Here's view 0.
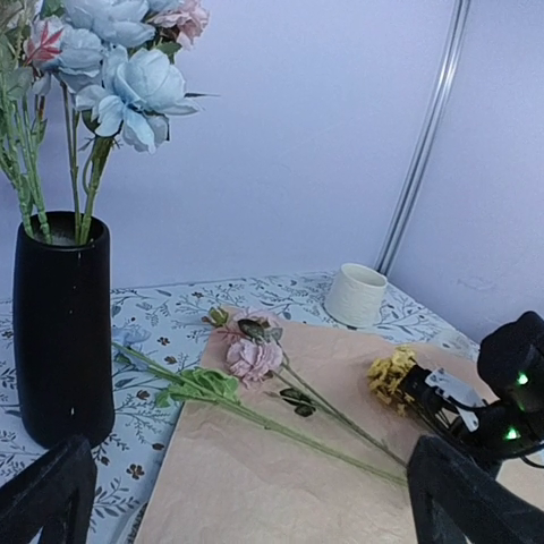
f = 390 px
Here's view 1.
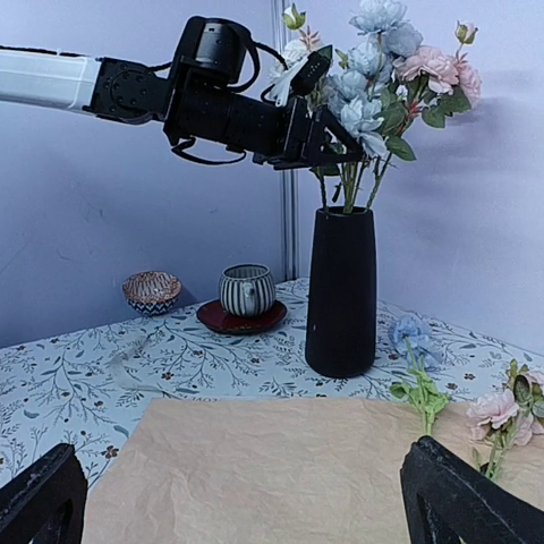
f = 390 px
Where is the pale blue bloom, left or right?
Right.
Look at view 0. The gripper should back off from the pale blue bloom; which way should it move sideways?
Right.
